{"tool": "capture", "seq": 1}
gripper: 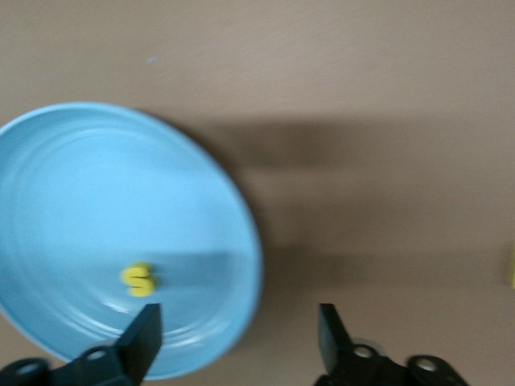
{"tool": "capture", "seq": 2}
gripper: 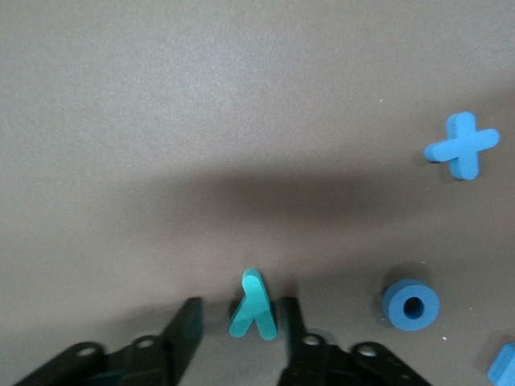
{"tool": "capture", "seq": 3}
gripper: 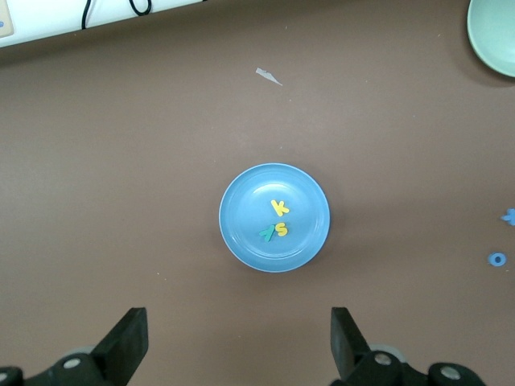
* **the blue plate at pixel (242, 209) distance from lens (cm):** 57.6
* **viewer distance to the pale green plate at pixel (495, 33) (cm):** 51.8
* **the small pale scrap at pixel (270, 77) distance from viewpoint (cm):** 56.0
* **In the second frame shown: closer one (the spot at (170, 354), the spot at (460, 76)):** spot at (170, 354)
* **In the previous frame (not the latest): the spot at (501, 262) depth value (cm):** 15.5
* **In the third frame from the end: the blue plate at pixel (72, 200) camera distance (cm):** 20.8
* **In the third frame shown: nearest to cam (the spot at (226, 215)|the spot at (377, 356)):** spot at (377, 356)
